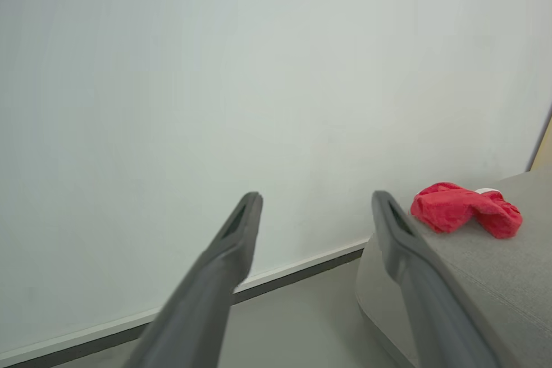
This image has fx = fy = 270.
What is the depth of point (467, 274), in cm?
44.6
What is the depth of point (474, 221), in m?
0.54
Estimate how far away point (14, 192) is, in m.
0.41
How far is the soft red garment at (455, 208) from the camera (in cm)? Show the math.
Physical size ≈ 19.5 cm
Opposite edges: (412, 204), (520, 214)
Size in pixels = sqrt((520 - 412)^2 + (214 - 204)^2) = 108 px
Depth = focal length * physical size / size in pixels = 270 * 19.5 / 108 = 48.8 cm
